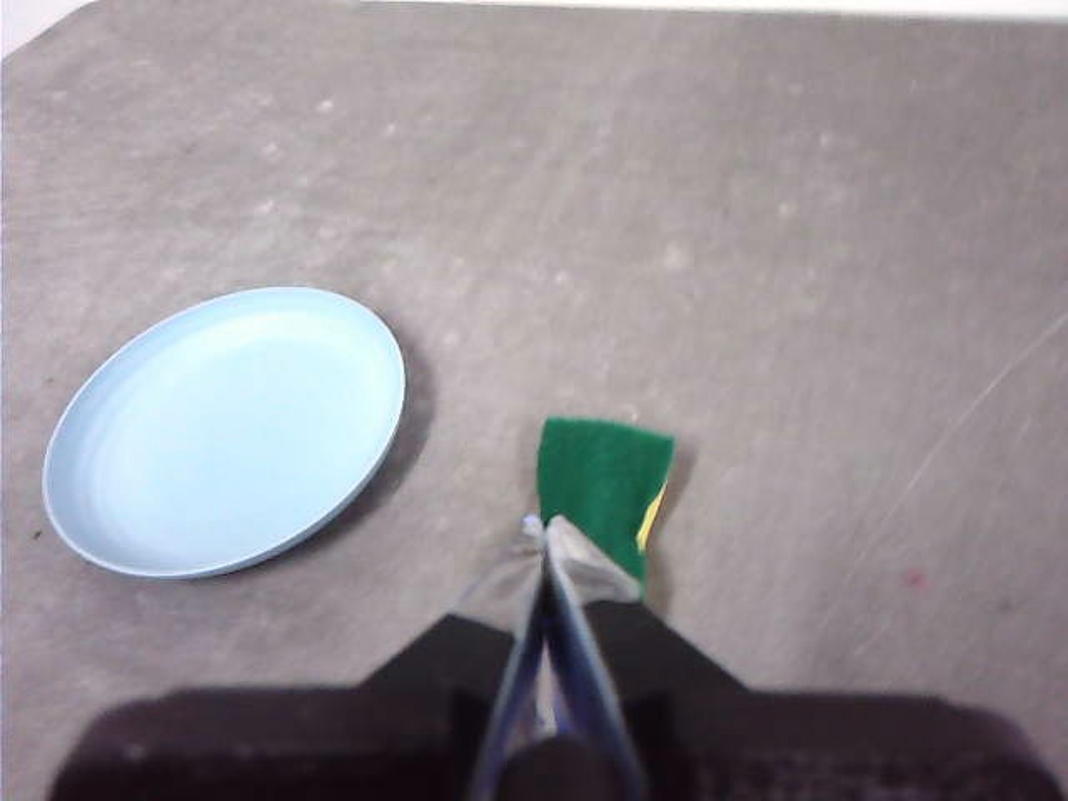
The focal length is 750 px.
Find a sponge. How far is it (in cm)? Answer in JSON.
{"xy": [606, 476], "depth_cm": 35.9}
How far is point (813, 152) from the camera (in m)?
0.555
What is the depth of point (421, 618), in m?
0.364
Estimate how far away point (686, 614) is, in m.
0.348
